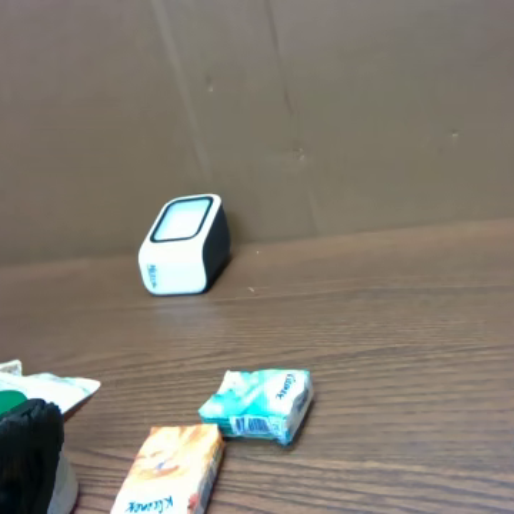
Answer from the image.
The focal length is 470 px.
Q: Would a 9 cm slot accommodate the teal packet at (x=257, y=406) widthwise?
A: yes
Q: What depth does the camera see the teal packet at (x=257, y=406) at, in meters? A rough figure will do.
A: The camera sees the teal packet at (x=257, y=406) at a depth of 0.32 m.
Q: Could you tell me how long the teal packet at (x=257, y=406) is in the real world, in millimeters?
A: Along its longest axis, the teal packet at (x=257, y=406) measures 78 mm.
